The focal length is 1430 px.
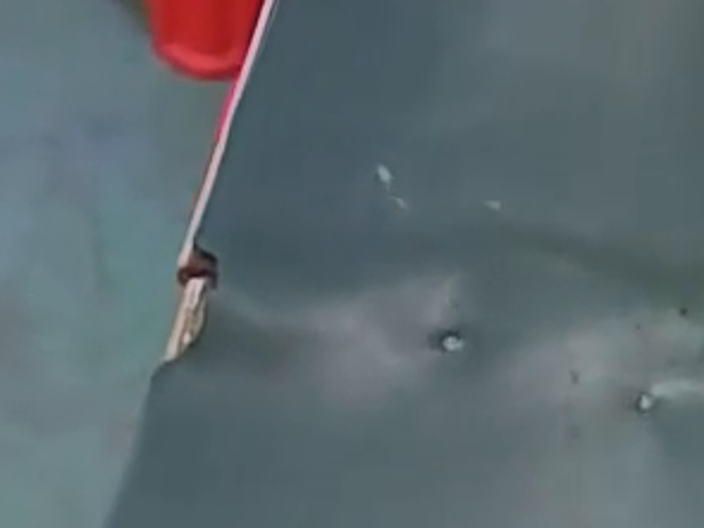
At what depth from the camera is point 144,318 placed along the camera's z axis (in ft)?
4.109

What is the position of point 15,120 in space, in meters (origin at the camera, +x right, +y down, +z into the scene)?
(-0.318, -0.136, 1.387)

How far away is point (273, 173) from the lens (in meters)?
0.455

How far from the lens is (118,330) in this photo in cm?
126.1

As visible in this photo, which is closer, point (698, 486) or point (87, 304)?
point (698, 486)

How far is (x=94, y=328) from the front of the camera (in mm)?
1269

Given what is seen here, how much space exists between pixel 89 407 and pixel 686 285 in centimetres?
88.0

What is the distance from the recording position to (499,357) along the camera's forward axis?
421mm

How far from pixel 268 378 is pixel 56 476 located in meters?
0.836

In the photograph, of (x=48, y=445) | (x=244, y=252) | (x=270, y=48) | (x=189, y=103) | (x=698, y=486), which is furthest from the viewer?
(x=189, y=103)

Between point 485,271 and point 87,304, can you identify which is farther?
point 87,304

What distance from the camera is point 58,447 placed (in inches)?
48.17

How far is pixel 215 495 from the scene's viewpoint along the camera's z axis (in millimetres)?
395

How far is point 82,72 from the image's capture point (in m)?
1.420

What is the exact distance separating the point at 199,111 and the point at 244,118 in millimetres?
921

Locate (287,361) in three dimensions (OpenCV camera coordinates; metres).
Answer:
(-0.018, 0.028, 0.416)

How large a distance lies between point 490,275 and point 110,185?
93.7 cm

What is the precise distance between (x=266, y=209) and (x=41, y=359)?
861 millimetres

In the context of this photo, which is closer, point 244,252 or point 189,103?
point 244,252

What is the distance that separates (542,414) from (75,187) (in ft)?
3.300

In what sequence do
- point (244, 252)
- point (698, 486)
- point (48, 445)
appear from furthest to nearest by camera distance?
1. point (48, 445)
2. point (244, 252)
3. point (698, 486)

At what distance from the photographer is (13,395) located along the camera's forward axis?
126.0cm

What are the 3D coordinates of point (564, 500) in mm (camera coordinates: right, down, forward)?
(58, 65, 391)
